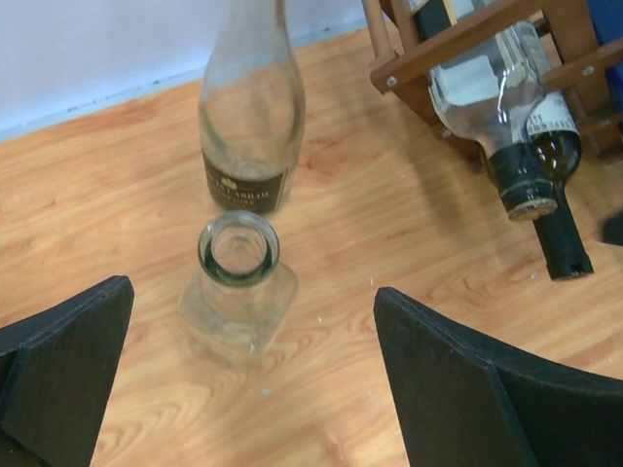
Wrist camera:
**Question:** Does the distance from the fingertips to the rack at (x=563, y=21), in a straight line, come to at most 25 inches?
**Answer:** yes

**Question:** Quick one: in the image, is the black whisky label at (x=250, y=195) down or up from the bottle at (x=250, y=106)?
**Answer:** down

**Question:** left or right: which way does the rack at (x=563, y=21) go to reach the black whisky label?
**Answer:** left

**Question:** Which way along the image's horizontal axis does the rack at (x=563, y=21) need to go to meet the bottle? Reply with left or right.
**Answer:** left

